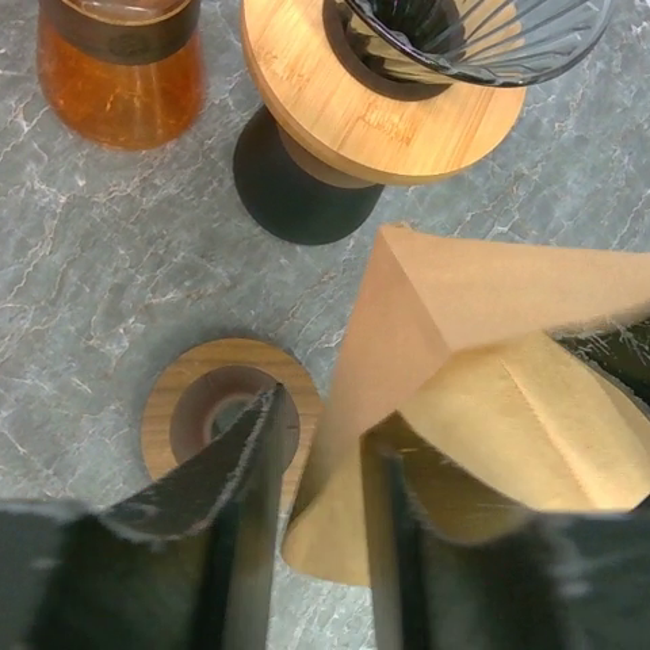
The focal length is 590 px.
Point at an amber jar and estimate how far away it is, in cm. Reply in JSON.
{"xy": [118, 46], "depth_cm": 24.7}
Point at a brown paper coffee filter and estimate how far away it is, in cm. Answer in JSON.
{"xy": [516, 290], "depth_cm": 11.9}
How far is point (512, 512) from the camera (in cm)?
7.2
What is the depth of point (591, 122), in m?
0.438
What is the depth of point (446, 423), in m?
0.156
